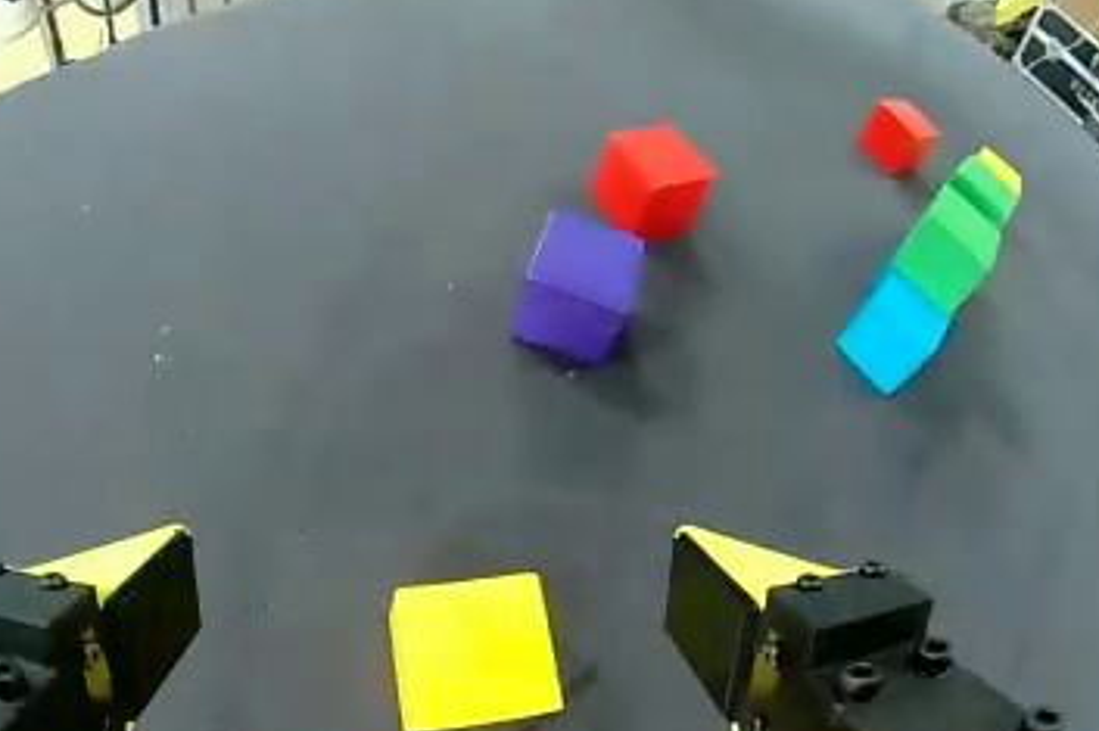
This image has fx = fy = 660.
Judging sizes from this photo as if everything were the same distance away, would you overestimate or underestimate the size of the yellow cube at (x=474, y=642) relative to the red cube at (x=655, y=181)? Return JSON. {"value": "overestimate"}
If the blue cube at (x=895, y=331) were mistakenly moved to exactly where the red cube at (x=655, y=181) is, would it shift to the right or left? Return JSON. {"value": "left"}
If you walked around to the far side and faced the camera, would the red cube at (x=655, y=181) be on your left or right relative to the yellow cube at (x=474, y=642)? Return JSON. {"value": "left"}
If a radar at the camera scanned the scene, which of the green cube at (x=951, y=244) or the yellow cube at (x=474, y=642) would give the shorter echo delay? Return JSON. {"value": "the yellow cube"}
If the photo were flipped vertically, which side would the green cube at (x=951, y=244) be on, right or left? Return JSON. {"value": "right"}
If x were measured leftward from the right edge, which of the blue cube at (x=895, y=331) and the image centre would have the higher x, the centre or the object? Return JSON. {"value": "the centre"}
